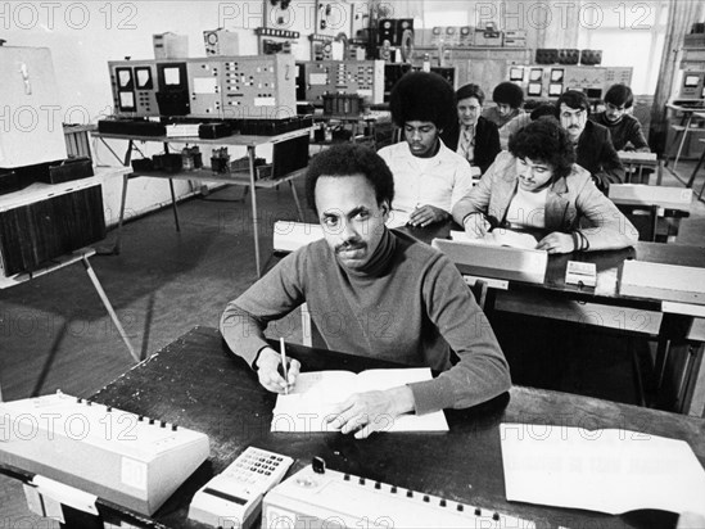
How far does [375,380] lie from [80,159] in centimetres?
190

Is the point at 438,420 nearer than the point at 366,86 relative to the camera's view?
Yes

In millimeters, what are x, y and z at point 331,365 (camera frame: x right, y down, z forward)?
(-46, 225, 1286)

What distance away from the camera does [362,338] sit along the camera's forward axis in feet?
4.66

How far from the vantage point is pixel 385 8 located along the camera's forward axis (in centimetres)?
949

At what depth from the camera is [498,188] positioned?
8.23 ft

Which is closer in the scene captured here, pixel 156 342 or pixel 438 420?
pixel 438 420

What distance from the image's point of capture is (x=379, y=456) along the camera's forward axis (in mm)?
979

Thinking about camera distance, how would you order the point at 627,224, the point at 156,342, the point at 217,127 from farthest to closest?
the point at 217,127 > the point at 156,342 > the point at 627,224

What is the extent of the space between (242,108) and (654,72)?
7.17 meters

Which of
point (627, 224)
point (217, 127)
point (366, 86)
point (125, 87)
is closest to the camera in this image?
point (627, 224)

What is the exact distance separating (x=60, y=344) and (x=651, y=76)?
29.2 ft

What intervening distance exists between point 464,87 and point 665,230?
5.77 ft

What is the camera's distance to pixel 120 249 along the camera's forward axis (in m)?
4.30

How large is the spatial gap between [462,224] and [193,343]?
1.43 m

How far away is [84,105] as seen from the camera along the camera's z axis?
461 cm

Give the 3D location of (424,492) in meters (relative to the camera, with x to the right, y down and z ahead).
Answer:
(0.11, 0.35, 0.89)

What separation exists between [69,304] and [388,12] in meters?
7.88

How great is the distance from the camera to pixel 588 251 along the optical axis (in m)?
2.10

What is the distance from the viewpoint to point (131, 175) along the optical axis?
14.2ft

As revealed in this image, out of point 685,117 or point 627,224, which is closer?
point 627,224

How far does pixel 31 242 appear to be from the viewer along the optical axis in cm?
219

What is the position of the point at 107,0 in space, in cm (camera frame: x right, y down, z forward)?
(-203, -218, 472)
